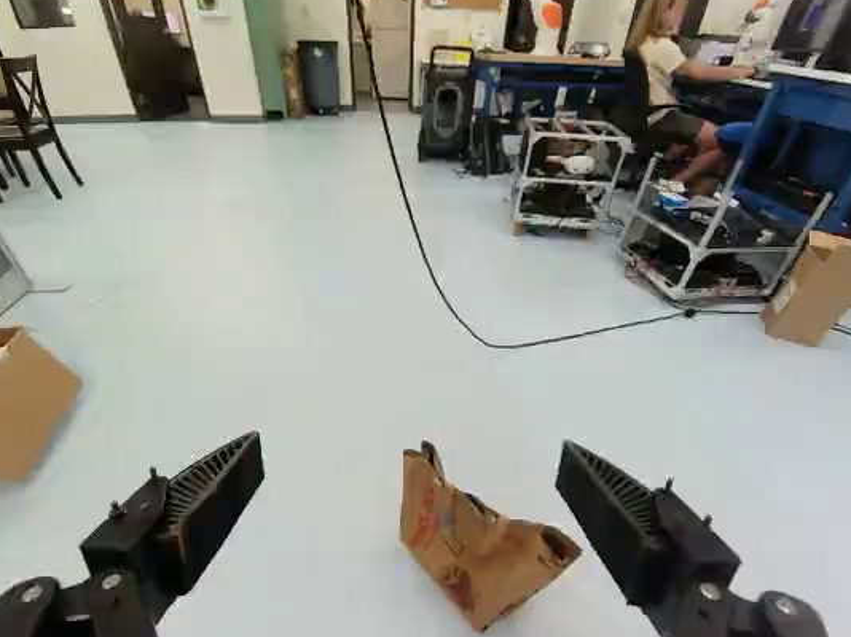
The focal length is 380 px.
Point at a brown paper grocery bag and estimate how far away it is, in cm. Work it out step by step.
Position in the image: (475, 556)
Edges: (409, 450), (532, 596)
Apparent size = sqrt((532 - 409)**2 + (596 - 450)**2) = 191 px
Real size ~ 36.4 cm
Distance = focal length * real size / apparent size = 380 * 36.4 / 191 = 72.4 cm
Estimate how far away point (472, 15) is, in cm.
512.1
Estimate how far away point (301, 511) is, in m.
1.058
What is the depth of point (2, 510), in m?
1.019
